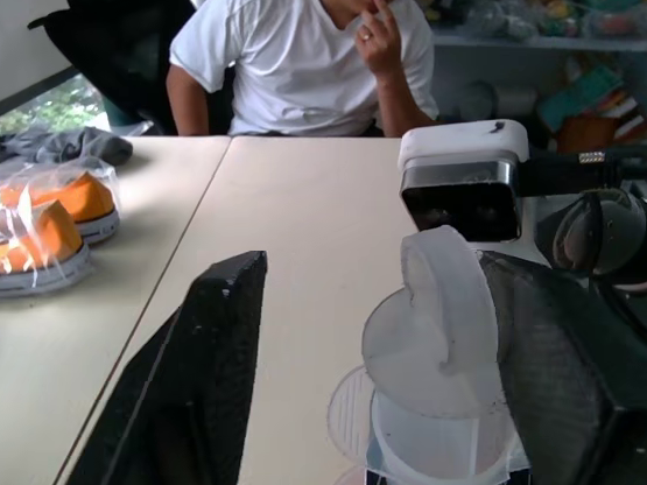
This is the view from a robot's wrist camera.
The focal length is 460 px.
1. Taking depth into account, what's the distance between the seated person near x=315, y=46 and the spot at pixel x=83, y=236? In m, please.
roughly 0.654 meters
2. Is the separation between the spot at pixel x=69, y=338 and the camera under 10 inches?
no
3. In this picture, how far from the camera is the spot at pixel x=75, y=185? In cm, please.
roughly 46.7 centimeters
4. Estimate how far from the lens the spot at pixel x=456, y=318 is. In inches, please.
roughly 3.4 inches
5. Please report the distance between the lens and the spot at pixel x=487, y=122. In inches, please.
roughly 6.5 inches
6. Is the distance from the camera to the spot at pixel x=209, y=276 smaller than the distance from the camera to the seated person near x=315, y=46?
yes
